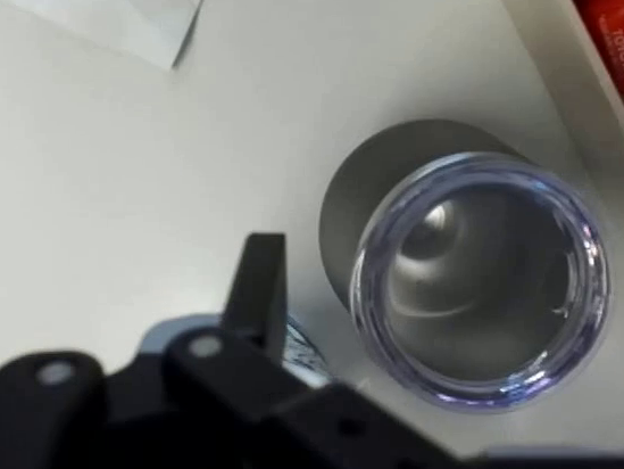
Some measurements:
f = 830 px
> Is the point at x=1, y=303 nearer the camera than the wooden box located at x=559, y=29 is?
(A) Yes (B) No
(B)
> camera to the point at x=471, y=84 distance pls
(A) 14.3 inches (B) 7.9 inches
(A)
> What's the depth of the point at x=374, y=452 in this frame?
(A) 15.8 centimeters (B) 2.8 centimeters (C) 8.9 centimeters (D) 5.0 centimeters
(C)
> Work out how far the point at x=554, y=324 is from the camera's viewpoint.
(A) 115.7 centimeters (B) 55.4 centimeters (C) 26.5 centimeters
(C)
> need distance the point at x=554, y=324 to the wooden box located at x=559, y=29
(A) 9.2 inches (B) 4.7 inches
(B)
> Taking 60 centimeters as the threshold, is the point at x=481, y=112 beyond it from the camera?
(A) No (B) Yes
(A)
